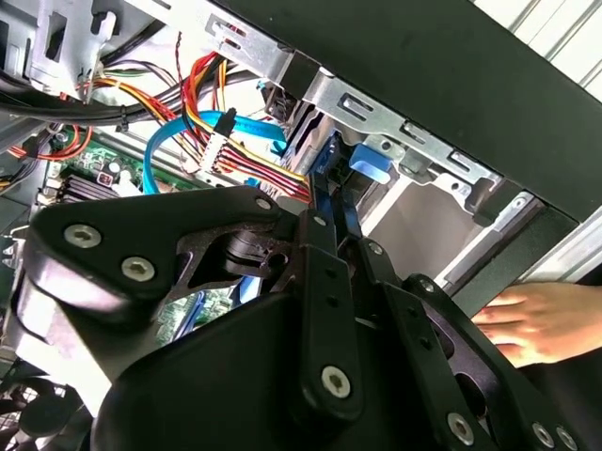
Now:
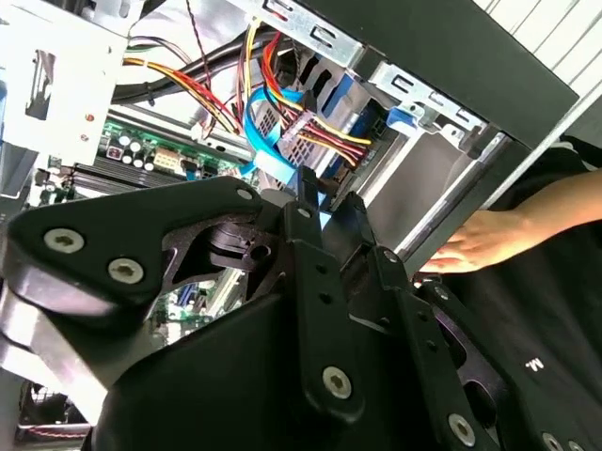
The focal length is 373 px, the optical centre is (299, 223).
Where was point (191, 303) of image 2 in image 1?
hidden
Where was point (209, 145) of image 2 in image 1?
[208, 182]
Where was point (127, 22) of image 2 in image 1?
[99, 40]
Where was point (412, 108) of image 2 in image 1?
[385, 146]
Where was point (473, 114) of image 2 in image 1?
[474, 160]
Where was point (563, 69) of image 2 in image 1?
out of view
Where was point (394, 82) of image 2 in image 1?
[342, 103]
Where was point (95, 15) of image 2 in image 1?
[66, 31]
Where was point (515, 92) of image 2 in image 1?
[541, 132]
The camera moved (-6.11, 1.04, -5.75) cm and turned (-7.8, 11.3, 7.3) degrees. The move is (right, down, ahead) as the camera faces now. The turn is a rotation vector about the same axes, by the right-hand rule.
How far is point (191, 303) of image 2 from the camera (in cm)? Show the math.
Same point in image 1: hidden, so can't triangulate
Depth ≈ 46.3 cm
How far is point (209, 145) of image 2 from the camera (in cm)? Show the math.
Same point in image 1: (208, 182)
Lens distortion: small
Corrected for the turn = (208, 182) rotated by (7.8, -11.3, -7.3) degrees = (113, 143)
Disparity in x = 113 - 209 = -96 px
Pixels from centre = 113 - 299 = -186 px
Depth = (focal length × move right - pixels from centre × move ahead) / disparity = (373 × (-6.11) - (-186) × (-5.75)) / (-96) = (-2279.03 - 1069.5) / (-96) = -3348.53 / (-96) = 34.9 cm
